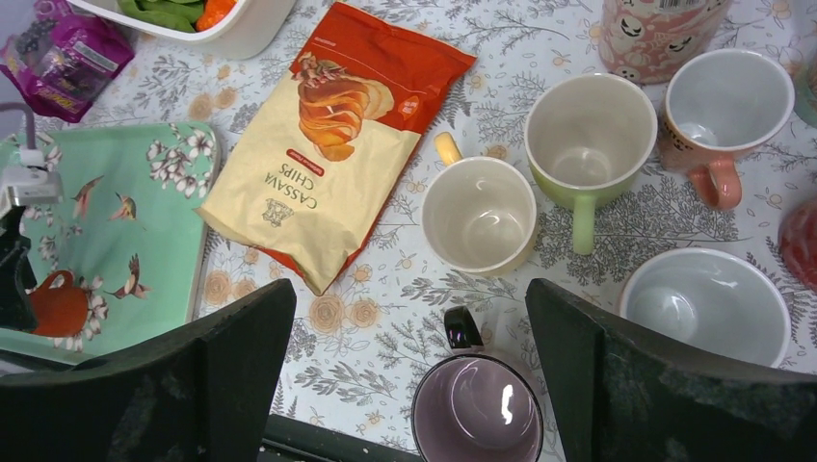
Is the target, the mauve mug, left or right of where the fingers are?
right
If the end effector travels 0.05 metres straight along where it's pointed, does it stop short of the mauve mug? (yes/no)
no
